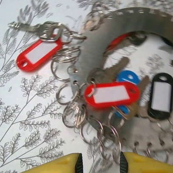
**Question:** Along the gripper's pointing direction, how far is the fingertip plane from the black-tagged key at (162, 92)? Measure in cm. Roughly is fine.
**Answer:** 7 centimetres

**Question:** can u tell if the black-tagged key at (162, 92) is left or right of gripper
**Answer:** right

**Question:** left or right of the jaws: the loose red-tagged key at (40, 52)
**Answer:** left

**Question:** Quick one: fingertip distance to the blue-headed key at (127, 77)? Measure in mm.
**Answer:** 89 millimetres

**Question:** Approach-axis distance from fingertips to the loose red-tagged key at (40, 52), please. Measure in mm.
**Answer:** 96 millimetres

